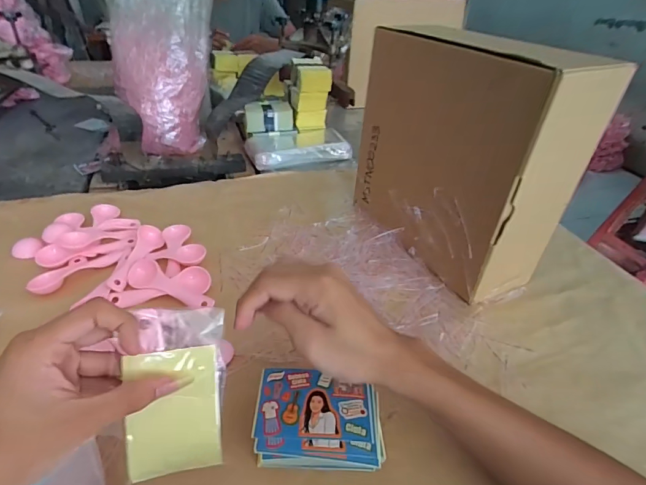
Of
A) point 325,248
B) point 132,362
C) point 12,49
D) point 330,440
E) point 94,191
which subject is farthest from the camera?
point 12,49

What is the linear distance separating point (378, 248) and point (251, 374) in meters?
0.24

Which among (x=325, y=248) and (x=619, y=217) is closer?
(x=325, y=248)

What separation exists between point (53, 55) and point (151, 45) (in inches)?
25.12

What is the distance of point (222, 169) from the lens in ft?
2.19

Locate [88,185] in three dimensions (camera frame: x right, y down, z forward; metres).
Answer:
(-0.392, -0.096, 0.615)

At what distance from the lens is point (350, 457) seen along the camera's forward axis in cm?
27.6

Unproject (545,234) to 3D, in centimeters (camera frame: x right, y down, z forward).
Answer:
(25.1, -0.9, 43.6)

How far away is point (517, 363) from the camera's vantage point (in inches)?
14.99

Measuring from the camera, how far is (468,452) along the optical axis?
27.7 centimetres

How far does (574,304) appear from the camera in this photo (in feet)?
1.46

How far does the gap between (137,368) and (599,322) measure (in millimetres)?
464

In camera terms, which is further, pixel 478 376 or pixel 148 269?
pixel 148 269

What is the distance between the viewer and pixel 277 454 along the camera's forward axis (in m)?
0.28

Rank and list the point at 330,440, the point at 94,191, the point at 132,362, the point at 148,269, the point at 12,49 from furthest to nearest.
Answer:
the point at 12,49 > the point at 94,191 > the point at 148,269 > the point at 330,440 > the point at 132,362

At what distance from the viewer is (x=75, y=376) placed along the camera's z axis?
9.51 inches

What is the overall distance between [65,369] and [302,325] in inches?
6.09

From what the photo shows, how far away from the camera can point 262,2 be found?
161.3 centimetres

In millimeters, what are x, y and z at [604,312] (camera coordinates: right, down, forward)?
(314, 78, 433)

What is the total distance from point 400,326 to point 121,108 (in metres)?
0.56

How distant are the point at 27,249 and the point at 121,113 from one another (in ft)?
0.88

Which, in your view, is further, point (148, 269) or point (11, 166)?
point (11, 166)

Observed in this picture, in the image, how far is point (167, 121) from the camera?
2.189 ft
